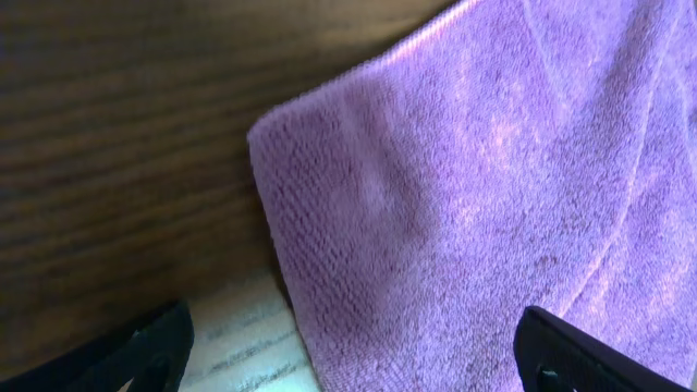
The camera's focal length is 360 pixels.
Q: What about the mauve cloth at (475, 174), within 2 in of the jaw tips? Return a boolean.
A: False
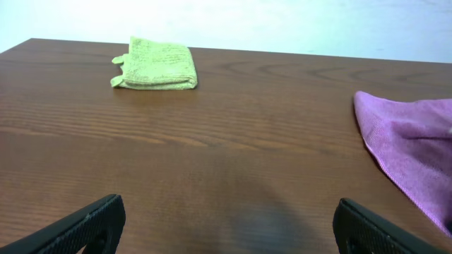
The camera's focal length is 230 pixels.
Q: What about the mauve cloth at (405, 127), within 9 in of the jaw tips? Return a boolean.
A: False
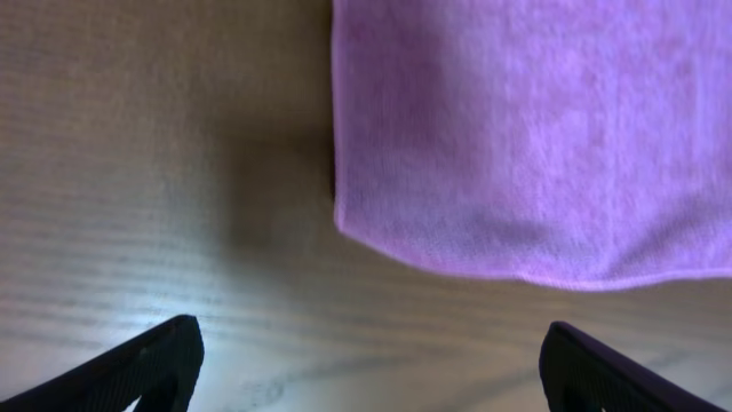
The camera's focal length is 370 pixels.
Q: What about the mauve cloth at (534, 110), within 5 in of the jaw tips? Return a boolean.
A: False
